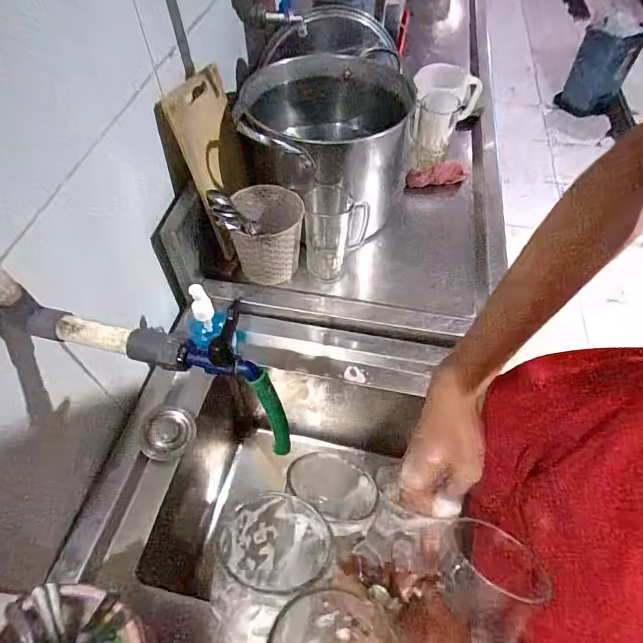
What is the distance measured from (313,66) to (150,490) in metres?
0.843

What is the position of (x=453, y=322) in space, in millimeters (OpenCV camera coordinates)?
(238, 2, 777)

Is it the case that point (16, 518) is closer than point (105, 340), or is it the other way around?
point (105, 340)

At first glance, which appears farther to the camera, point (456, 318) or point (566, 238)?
point (456, 318)

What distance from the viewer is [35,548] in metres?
0.569

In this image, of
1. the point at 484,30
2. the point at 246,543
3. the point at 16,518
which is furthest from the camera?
the point at 484,30

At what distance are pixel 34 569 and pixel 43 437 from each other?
0.549ft

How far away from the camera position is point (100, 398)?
2.076 ft

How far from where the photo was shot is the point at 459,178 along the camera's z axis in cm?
104.3

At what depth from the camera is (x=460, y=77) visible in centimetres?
101.3

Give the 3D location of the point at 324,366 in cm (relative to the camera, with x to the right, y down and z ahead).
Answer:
(0.5, 8.1, 77.3)

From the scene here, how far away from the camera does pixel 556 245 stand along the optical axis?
390mm

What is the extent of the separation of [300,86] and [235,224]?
0.359m

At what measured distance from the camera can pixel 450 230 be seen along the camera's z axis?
985 mm

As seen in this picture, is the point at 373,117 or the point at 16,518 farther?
the point at 373,117

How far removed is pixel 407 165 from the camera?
3.487 feet

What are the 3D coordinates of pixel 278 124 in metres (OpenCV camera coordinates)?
(-0.089, -0.411, 0.900)

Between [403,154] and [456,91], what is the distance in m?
0.177

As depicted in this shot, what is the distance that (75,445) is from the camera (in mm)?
620

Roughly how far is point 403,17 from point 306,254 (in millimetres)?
1126

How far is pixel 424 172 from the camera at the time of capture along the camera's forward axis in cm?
101.8

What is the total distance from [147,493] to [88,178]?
0.486 m

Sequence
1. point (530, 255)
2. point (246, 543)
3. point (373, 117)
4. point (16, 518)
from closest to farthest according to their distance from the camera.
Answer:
1. point (246, 543)
2. point (530, 255)
3. point (16, 518)
4. point (373, 117)
